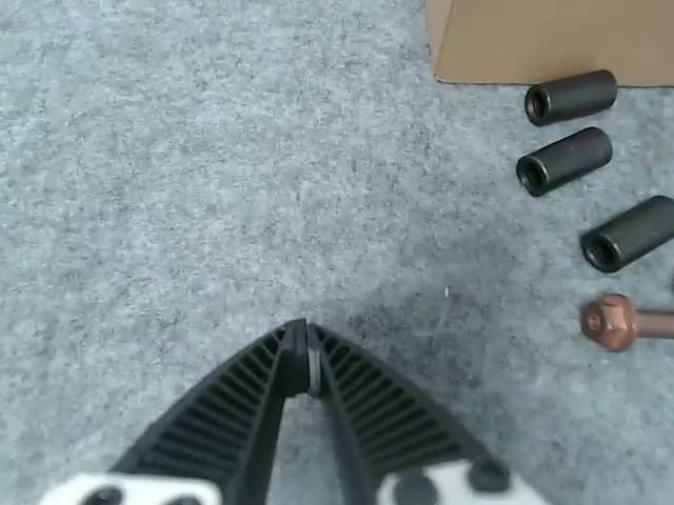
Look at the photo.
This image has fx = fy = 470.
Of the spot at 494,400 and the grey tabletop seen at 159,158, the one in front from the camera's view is the spot at 494,400.
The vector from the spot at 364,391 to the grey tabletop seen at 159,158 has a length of 15.1 centimeters.
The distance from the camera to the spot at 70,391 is 16.5 centimeters.
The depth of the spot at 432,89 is 22.6 centimeters.
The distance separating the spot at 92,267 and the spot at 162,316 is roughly 3.6 centimeters.
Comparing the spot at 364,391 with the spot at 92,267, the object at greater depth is the spot at 92,267.
